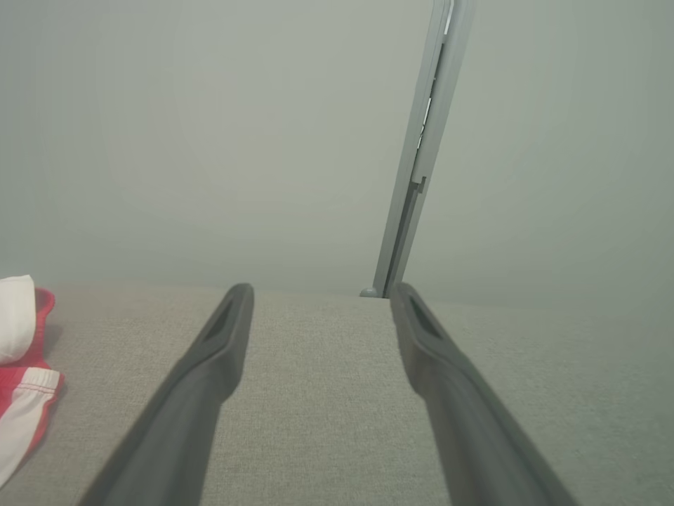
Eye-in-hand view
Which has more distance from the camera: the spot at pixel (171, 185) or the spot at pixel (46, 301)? Farther: the spot at pixel (171, 185)
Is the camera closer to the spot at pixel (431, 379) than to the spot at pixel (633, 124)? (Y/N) Y
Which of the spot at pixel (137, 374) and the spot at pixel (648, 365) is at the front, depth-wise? It looks like the spot at pixel (137, 374) is nearer.
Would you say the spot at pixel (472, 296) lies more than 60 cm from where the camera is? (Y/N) Y
